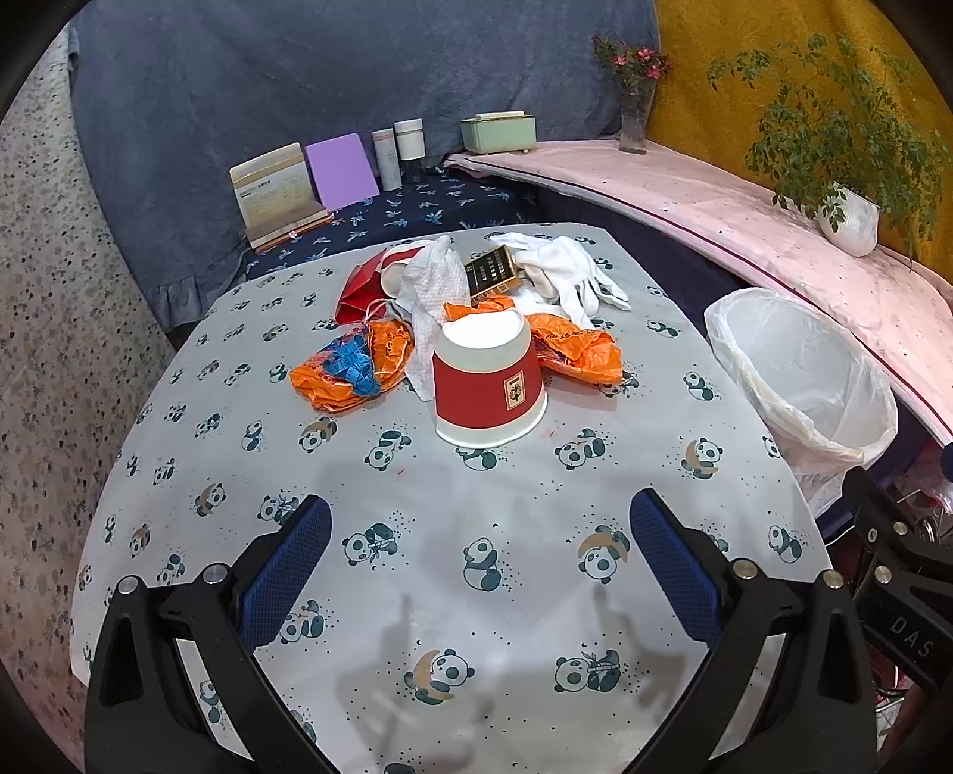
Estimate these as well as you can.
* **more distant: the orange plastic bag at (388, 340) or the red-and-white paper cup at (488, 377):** The orange plastic bag
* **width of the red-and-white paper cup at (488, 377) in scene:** 69 millimetres
